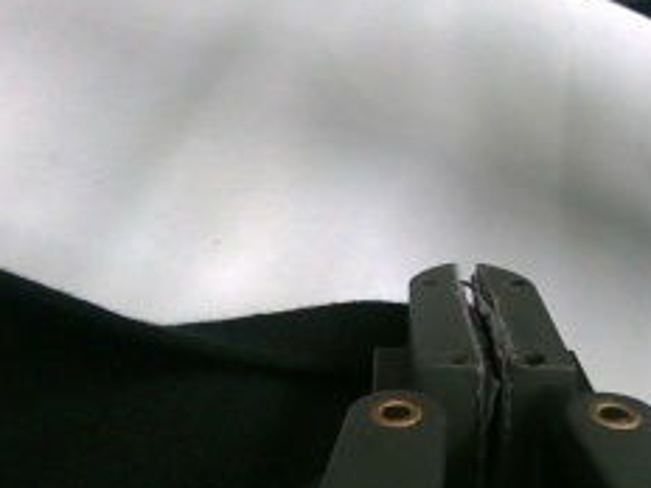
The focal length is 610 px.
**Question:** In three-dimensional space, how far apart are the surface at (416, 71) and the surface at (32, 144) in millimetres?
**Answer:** 128

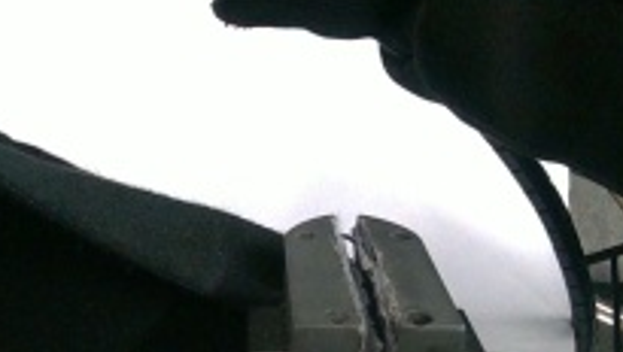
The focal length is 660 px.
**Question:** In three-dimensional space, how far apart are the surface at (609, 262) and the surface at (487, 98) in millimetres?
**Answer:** 1245

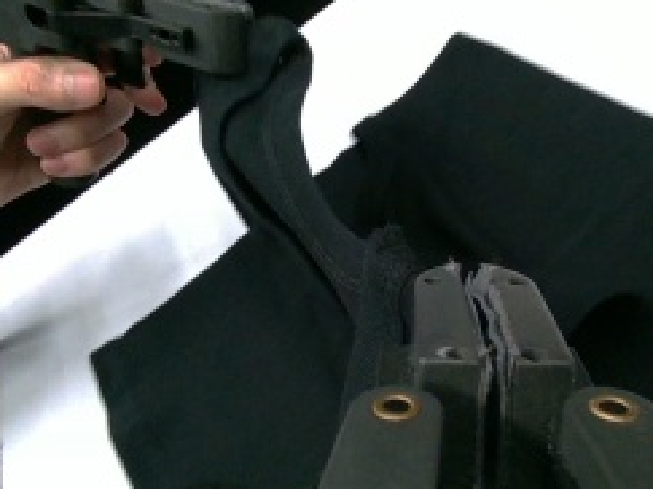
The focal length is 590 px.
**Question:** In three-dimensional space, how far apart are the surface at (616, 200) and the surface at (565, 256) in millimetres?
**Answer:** 37

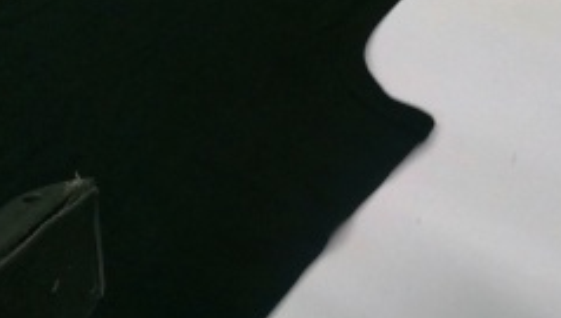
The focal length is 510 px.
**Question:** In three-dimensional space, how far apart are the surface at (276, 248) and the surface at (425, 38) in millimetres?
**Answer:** 175

